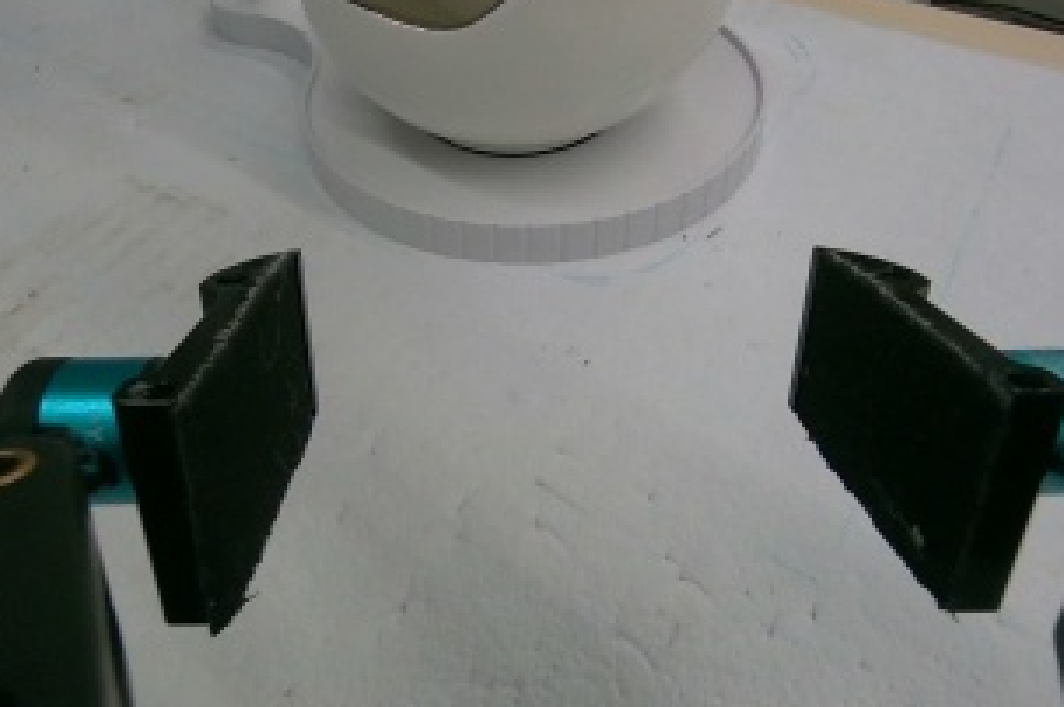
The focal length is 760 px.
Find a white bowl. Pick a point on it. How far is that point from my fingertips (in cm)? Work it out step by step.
Where the fingertips would meet: at (552, 386), depth: about 11.2 cm
White bowl: at (512, 71), depth: about 20.2 cm
Ahead = object depth - fingertip depth = 20.2 - 11.2 = 9.0 cm
Right of the fingertips: about -0.3 cm
Down from the fingertips: about -7.8 cm
Total distance = sqrt(ahead^2 + right^2 + down^2) = sqrt(9.0^2 + (-0.3)^2 + (-7.8)^2) = 11.9 cm
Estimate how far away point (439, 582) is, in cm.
16.8
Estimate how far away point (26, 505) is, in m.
0.066
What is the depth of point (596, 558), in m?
0.170
